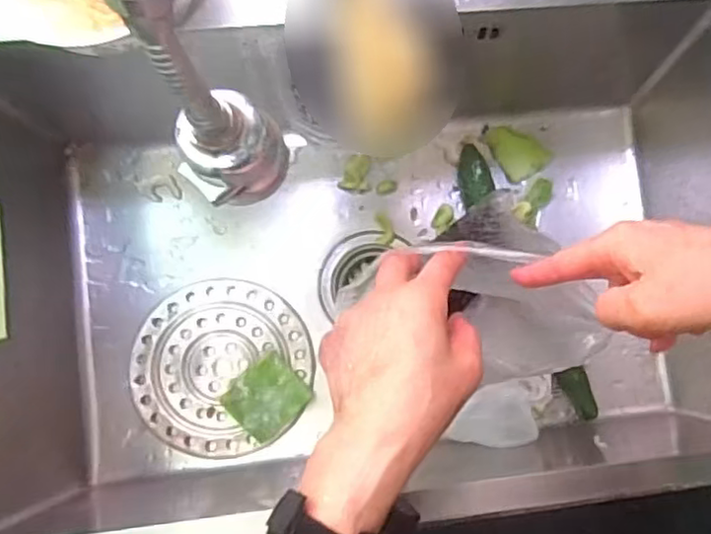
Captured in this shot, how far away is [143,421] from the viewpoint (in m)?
0.643

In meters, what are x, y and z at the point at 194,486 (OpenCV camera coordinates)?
(-0.149, 0.211, 0.631)

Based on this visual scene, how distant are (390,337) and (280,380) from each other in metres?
0.311

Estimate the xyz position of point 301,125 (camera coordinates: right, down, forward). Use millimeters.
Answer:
(-37, -106, 516)

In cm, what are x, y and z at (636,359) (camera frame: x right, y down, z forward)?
(28.5, 9.4, 61.6)

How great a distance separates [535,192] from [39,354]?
485 mm

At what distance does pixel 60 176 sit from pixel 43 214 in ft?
0.145

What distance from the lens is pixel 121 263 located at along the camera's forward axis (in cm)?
67.6

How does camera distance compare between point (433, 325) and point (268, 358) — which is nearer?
point (433, 325)

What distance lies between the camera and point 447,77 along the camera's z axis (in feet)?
2.238

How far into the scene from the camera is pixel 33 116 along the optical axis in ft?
2.112

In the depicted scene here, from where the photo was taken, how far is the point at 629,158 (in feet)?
2.150

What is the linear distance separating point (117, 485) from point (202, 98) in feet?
1.528

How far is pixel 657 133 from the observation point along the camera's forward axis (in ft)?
2.039

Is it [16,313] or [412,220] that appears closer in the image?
[16,313]

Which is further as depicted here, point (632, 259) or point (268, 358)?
point (268, 358)

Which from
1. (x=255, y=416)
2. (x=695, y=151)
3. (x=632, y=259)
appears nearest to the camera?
(x=632, y=259)

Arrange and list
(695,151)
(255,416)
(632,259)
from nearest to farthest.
(632,259)
(695,151)
(255,416)

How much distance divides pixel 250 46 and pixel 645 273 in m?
0.357

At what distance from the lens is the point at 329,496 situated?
311mm

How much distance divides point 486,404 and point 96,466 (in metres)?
0.370

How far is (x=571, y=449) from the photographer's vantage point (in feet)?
2.039

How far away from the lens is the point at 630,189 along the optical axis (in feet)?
2.147
